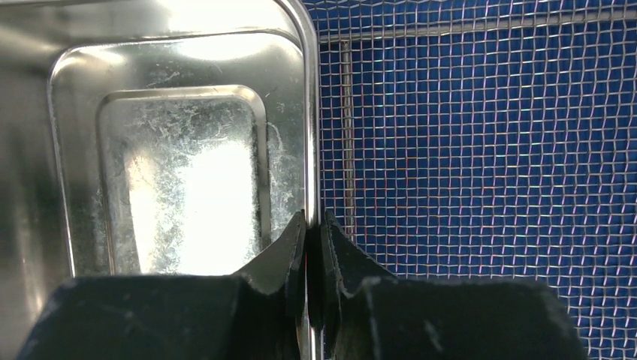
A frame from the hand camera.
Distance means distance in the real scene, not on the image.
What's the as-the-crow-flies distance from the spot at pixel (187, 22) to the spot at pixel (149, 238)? around 0.118 metres
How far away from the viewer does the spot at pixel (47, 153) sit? around 0.185 metres
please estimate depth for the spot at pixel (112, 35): around 0.168 metres
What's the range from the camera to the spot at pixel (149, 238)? around 0.185 metres
